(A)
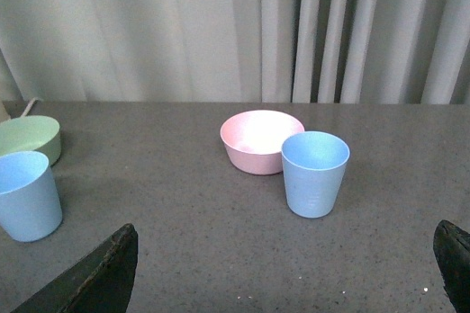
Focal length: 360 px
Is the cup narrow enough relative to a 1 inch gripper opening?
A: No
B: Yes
A
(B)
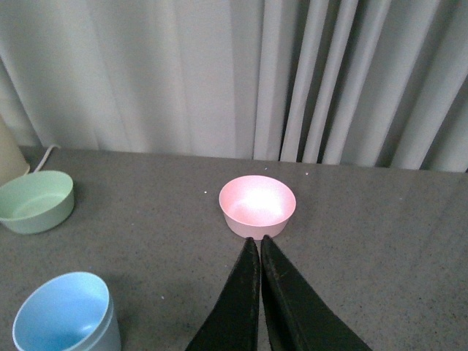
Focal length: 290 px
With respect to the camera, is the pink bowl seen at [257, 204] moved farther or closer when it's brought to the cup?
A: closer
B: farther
A
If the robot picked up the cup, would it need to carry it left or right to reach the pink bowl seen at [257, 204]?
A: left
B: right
B
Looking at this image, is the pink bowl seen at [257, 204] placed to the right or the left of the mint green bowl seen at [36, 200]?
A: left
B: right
B
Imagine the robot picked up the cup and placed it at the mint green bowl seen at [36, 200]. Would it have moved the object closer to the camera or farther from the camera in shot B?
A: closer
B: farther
B
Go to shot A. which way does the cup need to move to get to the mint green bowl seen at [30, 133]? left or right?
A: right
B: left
B
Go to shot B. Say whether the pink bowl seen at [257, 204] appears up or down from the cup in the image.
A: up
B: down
A
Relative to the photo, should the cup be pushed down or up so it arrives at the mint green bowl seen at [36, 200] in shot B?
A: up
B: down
A
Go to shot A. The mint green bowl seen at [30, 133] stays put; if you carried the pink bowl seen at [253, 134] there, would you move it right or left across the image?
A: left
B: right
A
